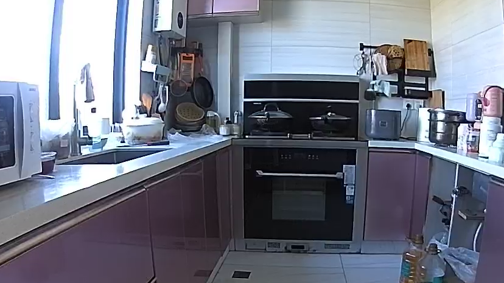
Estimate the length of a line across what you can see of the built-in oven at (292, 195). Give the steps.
True size: about 87.0 cm
Edges: (233, 194), (365, 197)
Apparent size = sqrt((365 - 233)^2 + (197 - 194)^2) = 132 px
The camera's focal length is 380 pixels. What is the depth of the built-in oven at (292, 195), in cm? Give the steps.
Depth = focal length * true size / apparent size = 380 * 87.0 / 132 = 250.5 cm
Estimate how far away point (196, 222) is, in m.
1.747
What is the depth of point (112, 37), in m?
2.046
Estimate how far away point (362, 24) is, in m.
2.738
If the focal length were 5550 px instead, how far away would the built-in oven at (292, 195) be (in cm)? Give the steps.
Depth = focal length * true size / apparent size = 5550 * 87.0 / 132 = 3658.0 cm
